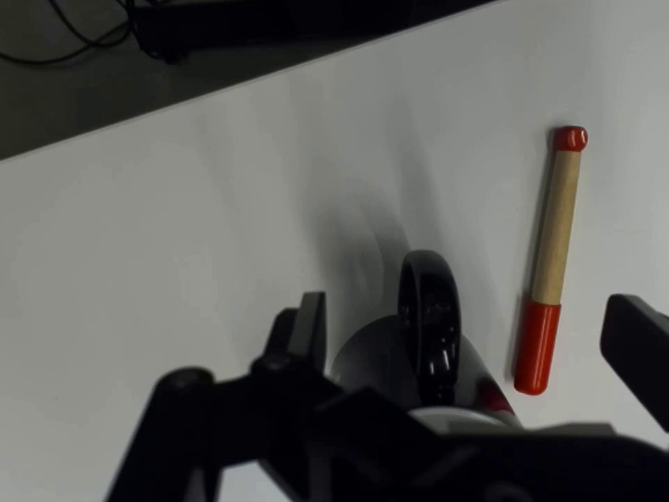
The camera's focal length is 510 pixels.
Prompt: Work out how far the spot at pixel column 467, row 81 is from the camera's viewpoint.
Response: around 25.9 cm

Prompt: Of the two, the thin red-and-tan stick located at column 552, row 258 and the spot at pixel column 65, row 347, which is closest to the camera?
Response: the thin red-and-tan stick located at column 552, row 258

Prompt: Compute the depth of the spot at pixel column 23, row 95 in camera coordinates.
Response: around 112.8 cm

